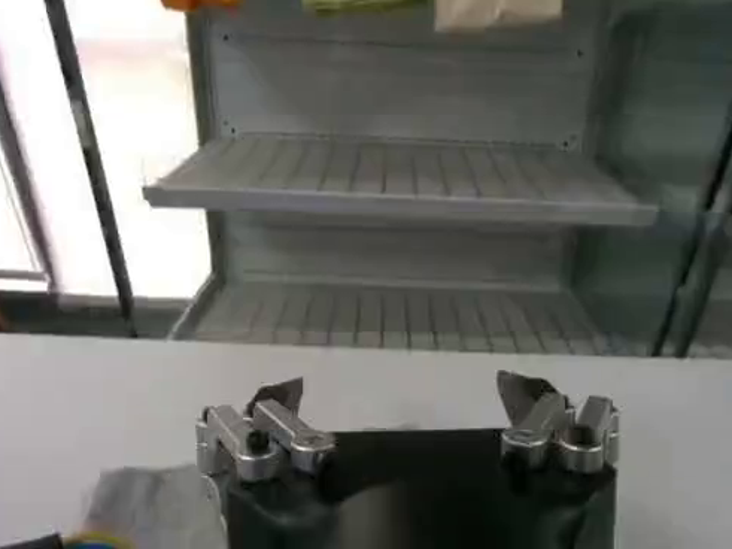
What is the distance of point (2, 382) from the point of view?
12.88 inches

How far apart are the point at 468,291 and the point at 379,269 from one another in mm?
245

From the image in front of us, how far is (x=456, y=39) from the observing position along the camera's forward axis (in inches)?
42.63

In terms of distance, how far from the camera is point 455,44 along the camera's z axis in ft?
3.564

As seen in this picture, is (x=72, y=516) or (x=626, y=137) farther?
(x=626, y=137)

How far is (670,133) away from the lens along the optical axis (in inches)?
32.64

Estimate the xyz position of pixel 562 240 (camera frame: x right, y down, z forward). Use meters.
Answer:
(0.505, -0.086, 1.241)

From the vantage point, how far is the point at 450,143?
1.163 metres

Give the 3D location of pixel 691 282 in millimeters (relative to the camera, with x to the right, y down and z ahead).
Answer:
(540, 13, 787)

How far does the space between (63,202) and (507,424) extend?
5.545 ft

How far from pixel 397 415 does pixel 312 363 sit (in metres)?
0.076

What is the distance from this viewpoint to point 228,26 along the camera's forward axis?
3.628ft

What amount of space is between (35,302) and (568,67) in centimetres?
187.1

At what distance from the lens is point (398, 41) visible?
43.04 inches

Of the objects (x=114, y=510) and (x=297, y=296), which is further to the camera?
(x=297, y=296)

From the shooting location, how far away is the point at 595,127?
112.2cm

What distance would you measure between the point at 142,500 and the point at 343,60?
105.6cm

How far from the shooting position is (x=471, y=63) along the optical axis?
1103 mm

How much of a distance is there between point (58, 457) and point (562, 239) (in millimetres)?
1192

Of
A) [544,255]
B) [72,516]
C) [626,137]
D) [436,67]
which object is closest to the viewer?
[72,516]

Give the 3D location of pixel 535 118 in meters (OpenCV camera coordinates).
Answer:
(0.400, -0.365, 1.143)

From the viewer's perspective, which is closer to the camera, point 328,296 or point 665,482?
point 665,482

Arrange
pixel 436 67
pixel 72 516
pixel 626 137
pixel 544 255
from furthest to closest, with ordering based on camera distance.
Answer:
pixel 544 255
pixel 436 67
pixel 626 137
pixel 72 516
